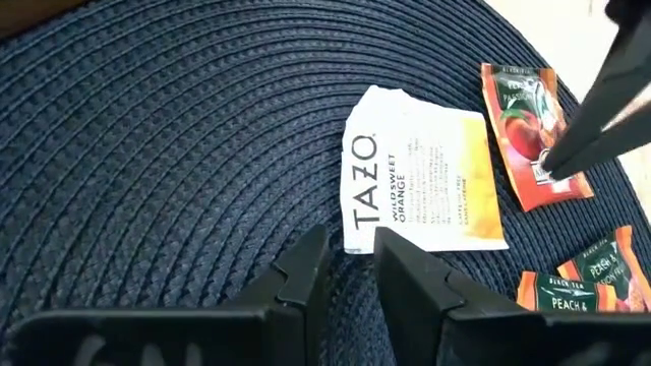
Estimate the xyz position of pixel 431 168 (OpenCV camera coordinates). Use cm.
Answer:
(4.1, -0.7, 13.2)

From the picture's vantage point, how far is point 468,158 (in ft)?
0.47

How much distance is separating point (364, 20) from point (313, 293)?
0.13 meters

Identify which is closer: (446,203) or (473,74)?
(446,203)

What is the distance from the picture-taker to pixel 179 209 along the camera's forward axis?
9.7cm

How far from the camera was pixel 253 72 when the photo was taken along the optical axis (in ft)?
0.39

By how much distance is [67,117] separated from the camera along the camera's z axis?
91 millimetres

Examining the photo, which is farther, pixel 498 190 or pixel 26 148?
pixel 498 190

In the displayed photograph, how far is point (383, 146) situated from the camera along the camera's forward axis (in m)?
0.12

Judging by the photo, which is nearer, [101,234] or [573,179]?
[101,234]

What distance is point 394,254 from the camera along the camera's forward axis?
8.4 cm

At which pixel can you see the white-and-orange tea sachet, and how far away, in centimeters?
(422, 183), 12.8 centimeters

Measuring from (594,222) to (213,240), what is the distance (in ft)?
0.66

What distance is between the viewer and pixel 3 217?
8.0 cm

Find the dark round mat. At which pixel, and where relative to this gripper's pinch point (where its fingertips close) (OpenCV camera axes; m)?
(153, 153), offset (-0.062, -0.029, -0.012)

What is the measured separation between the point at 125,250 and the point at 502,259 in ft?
0.48

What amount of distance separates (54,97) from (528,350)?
0.397 ft

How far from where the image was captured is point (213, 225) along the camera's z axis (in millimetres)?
100

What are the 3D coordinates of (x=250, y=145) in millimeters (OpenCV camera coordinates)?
(-26, -13, 111)
